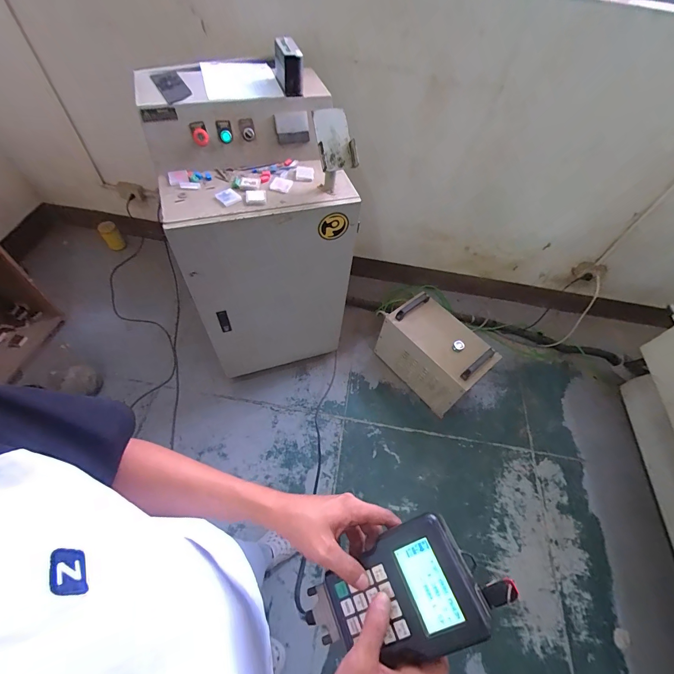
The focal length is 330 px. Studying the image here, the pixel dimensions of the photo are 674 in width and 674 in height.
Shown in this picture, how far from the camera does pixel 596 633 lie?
122.4 cm

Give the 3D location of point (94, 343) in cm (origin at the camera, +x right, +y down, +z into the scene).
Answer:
(-126.4, 3.5, 173.7)

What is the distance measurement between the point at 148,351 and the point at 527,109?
2.035 metres

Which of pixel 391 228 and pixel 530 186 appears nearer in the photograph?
pixel 530 186

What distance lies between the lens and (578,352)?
1.848 metres

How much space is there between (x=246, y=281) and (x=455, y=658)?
1.478m

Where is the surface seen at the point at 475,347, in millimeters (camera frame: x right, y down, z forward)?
(588, 45, 1418)

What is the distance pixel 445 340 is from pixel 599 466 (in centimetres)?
94.2

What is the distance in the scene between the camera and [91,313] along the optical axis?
179.6cm

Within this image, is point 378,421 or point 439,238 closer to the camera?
point 378,421

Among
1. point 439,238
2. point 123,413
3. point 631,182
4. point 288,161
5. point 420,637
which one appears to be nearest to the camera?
point 420,637

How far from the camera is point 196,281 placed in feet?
3.392

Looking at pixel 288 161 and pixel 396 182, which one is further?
pixel 396 182

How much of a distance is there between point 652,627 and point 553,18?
210.7cm

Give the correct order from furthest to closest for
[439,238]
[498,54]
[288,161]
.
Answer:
[439,238] > [498,54] > [288,161]

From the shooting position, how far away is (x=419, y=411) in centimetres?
163.4

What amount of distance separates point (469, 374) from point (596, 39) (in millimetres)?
1200

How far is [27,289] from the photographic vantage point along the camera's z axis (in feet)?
5.235

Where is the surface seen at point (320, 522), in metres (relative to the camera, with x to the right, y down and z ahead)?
(-0.018, 0.199, 0.358)

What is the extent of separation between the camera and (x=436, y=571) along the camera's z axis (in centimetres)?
32.7

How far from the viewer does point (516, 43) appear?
116.1 centimetres

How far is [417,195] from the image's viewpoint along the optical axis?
70.16 inches

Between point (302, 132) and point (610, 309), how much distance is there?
6.799ft
